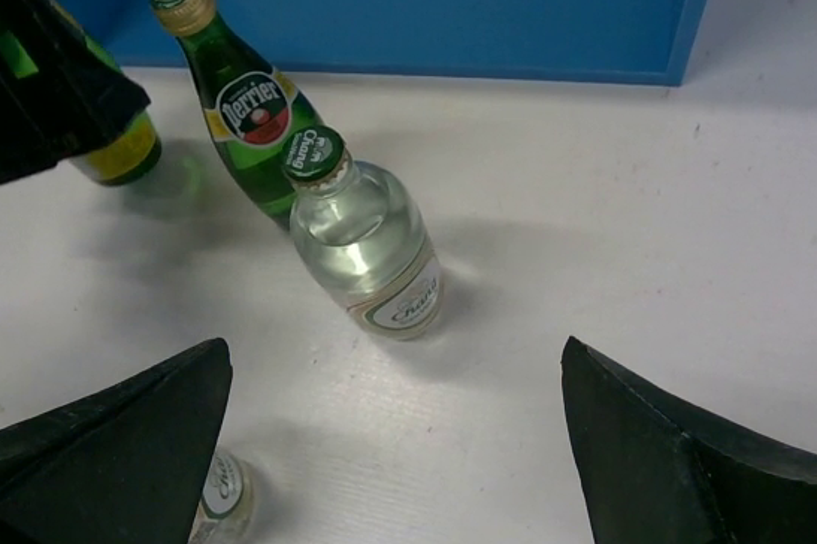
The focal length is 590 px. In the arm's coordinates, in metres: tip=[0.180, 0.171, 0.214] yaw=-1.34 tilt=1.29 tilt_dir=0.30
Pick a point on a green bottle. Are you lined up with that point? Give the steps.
Green bottle: pixel (130, 156)
Spot straight below the gripper: (486, 457)
Offset right in the picture: about -0.246 m
Offset up in the picture: about 0.211 m
Picture right, in the arm's axes = (cos(yaw), sin(yaw)) = (cos(-1.34), sin(-1.34)) = (0.229, -0.973)
Picture up, in the arm's axes = (-sin(yaw), cos(yaw)) = (0.973, 0.229)
Move = offset right * picture right + offset up * picture up = -0.246 * (0.229, -0.973) + 0.211 * (0.973, 0.229) = (0.149, 0.288) m
Target = tip + move = (0.180, 0.171) + (0.149, 0.288) = (0.329, 0.459) m
Length of the move = sqrt(0.149^2 + 0.288^2) = 0.324 m
Lined up (within 0.02 m)? 0.324 >= 0.02, so no
